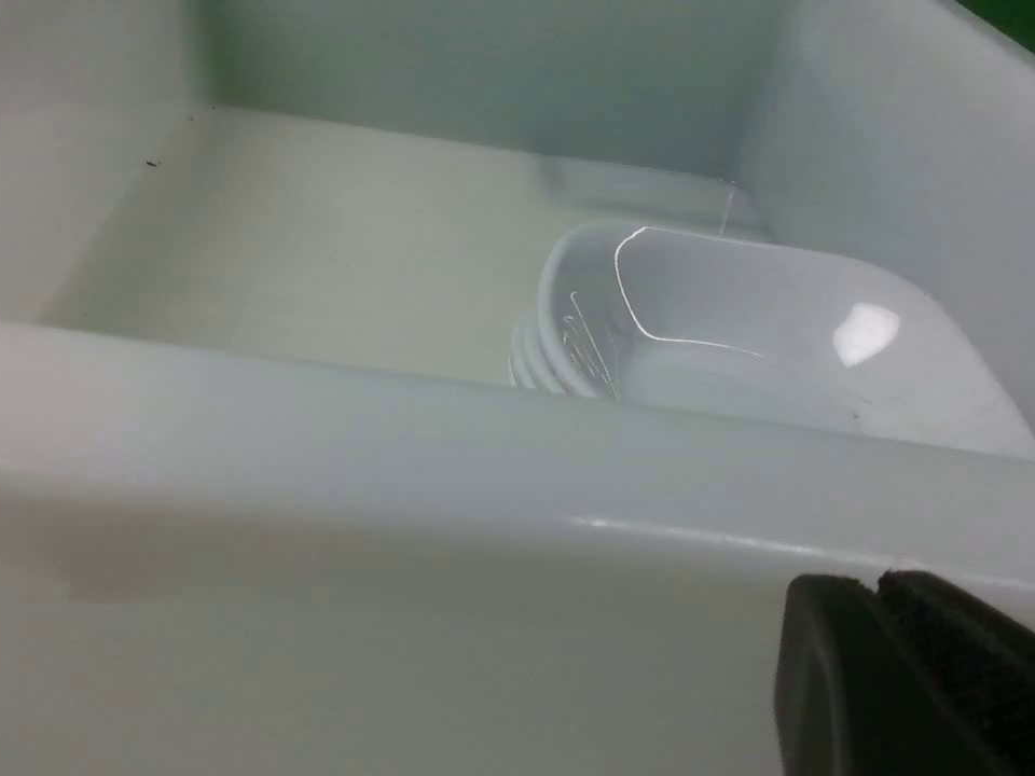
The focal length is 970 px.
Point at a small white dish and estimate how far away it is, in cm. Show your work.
Pixel: (692, 321)
Edges: (539, 299), (983, 362)
Size in pixels = √((983 − 539)² + (362 − 299)²) = 448 px
Physical size ≈ 12.3 cm
Distance from the camera = focal length × physical size ÷ size in pixels = 970 × 12.3 ÷ 448 = 26.6 cm
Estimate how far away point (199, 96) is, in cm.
56.0
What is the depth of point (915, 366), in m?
0.274
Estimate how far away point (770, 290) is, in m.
0.295
